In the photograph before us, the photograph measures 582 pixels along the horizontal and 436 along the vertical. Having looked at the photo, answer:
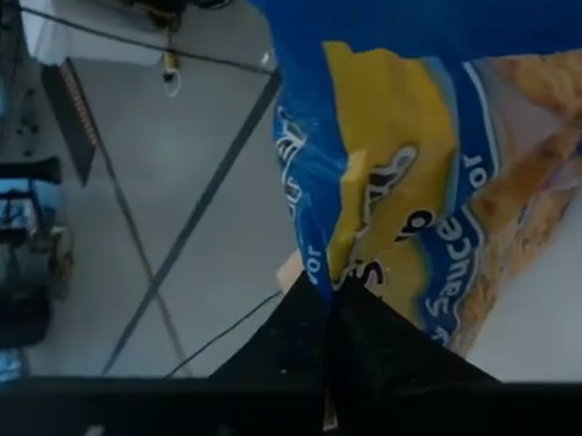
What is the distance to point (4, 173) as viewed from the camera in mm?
3920

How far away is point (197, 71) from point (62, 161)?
7.094 feet

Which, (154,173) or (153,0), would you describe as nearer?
(153,0)

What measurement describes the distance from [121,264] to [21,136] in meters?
2.250

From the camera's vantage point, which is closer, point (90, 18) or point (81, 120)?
point (90, 18)

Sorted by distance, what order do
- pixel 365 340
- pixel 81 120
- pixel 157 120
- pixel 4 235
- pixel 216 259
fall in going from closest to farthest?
pixel 365 340
pixel 216 259
pixel 157 120
pixel 81 120
pixel 4 235

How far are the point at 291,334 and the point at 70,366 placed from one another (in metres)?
4.507

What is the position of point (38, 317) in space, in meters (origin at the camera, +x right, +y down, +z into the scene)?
(-2.323, 0.921, 4.134)

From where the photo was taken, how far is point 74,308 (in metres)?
3.751

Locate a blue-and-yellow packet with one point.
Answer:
(399, 171)

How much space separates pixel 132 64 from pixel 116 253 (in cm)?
122.1

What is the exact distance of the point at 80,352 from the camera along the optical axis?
3734 millimetres

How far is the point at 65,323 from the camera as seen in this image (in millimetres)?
3974

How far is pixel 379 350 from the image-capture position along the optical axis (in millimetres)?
68

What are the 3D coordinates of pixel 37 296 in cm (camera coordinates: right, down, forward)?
(-238.9, 74.5, 422.9)

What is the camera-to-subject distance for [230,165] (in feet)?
6.568

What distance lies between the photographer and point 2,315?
3996 mm

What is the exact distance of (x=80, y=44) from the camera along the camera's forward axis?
2.100 m
